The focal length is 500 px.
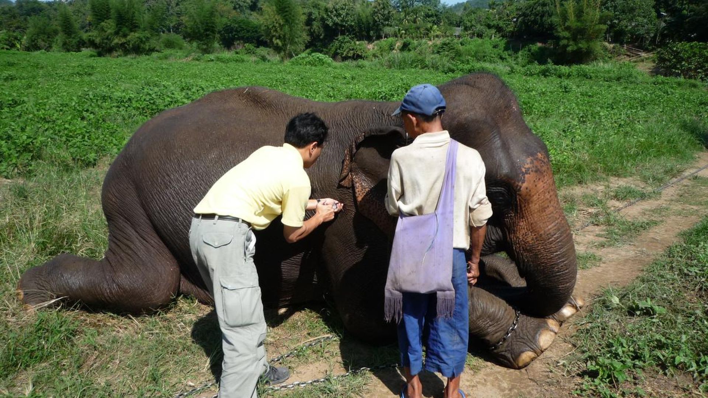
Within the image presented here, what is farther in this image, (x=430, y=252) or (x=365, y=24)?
(x=365, y=24)

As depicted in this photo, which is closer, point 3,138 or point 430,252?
point 430,252

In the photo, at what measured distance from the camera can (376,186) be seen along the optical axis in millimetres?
3232

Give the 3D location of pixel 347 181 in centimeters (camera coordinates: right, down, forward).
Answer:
(-4, -12, 337)

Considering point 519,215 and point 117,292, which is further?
point 117,292

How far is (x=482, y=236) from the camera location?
2.63 meters

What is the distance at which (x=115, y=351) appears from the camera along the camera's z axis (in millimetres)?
3510

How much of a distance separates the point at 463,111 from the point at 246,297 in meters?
1.71

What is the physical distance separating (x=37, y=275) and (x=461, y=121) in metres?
3.38

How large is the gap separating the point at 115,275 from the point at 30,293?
0.67 m

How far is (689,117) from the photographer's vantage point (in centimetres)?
1234

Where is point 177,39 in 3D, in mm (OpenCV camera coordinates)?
(-24122, -21803, 68188)

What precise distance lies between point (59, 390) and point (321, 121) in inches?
89.0

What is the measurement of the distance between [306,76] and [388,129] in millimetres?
22258

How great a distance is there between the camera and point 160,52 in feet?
179

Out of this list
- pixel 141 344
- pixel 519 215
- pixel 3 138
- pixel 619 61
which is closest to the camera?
pixel 519 215

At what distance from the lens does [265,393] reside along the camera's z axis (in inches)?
123

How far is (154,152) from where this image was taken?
12.7 feet

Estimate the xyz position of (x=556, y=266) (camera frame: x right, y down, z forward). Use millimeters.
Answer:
(1256, 419, 3086)

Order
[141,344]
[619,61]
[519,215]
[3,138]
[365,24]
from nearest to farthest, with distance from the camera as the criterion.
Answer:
[519,215]
[141,344]
[3,138]
[619,61]
[365,24]

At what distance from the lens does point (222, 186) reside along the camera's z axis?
2.70m

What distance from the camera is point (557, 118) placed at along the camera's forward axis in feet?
37.4

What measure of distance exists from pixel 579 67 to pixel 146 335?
30852 millimetres
